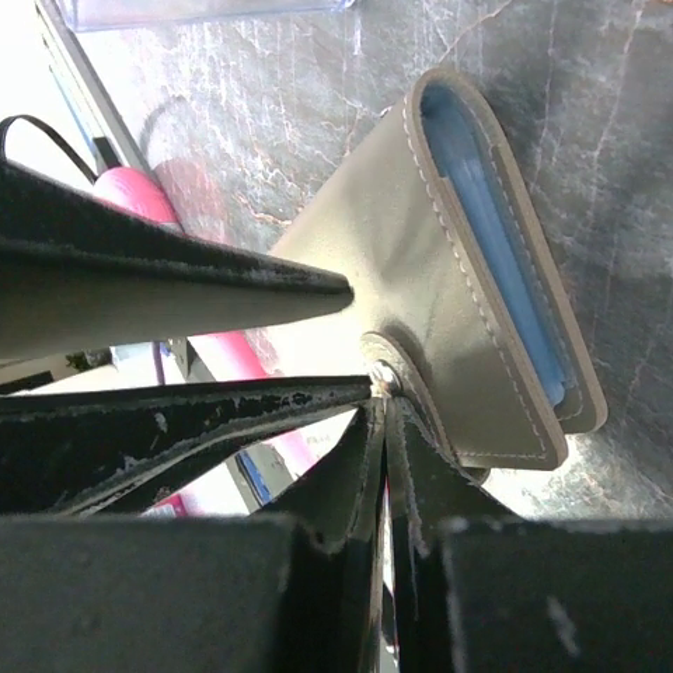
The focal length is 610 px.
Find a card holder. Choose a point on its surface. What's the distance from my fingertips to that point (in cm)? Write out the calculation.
Where the fingertips would meet: pixel (387, 408), depth ≈ 14.9 cm
Card holder: pixel (418, 281), depth ≈ 12.3 cm
Forward = object depth - fingertip depth = 12.3 - 14.9 = -2.6 cm
Right of the fingertips ≈ 0.6 cm
Down from the fingertips ≈ -2.9 cm
Total distance = √(forward² + right² + down²) = √((-2.6)² + 0.6² + (-2.9)²) = 3.9 cm
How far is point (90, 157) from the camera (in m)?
0.528
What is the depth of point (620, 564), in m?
0.032
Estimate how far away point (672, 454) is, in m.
0.106
